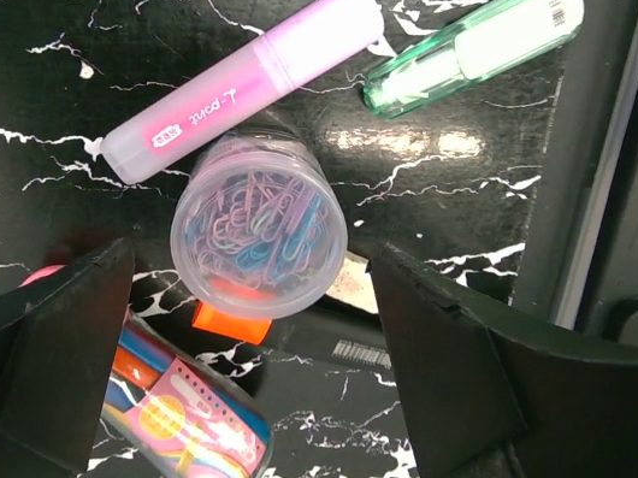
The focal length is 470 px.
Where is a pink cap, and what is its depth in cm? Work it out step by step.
Pixel: (342, 23)
Endpoints: (280, 61), (376, 2)
Size in the image = √((376 − 280)² + (61 − 2)²) = 113 px
Real size ≈ 4.0 cm
Distance = focal length × real size ÷ size in the image = 470 × 4.0 ÷ 113 = 16.6 cm
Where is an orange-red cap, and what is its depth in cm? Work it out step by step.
Pixel: (211, 320)
Endpoints: (195, 315), (267, 333)
Size in the image = √((267 − 195)² + (333 − 315)²) = 74 px
Real size ≈ 3.3 cm
Distance = focal length × real size ÷ size in the image = 470 × 3.3 ÷ 74 = 21.0 cm
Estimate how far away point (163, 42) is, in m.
0.183
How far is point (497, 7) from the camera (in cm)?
17.5
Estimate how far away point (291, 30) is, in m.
0.169
